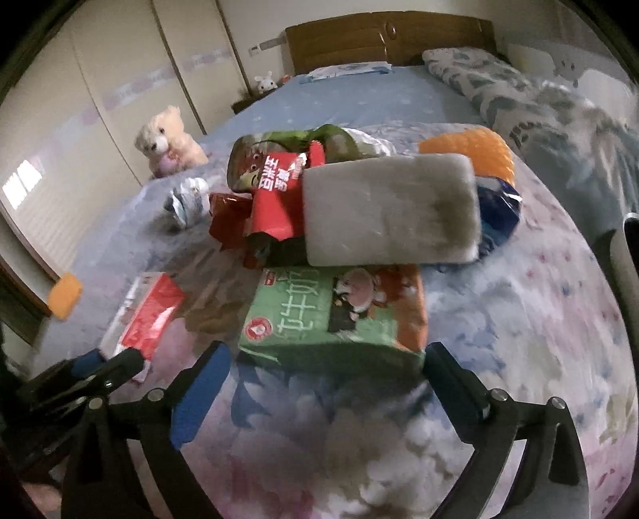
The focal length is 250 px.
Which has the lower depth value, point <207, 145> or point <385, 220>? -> point <385, 220>
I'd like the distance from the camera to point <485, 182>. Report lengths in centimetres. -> 10.5
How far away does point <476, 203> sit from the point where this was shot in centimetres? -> 8.6
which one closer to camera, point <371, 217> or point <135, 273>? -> point <371, 217>
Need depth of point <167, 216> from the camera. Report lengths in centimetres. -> 29.9
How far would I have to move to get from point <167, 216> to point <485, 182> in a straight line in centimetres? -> 37.2
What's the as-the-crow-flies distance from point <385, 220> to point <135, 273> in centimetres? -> 28.6
